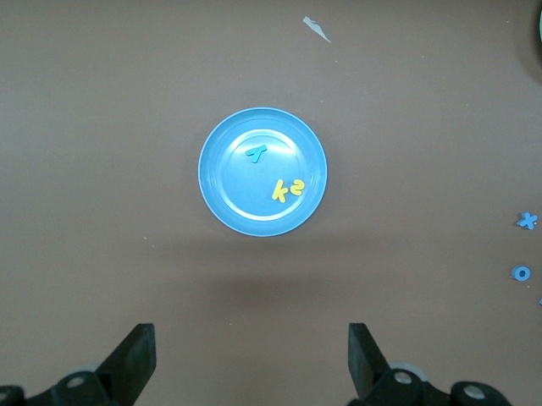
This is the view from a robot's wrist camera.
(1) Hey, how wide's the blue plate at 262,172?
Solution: I'd say 19.7 centimetres.
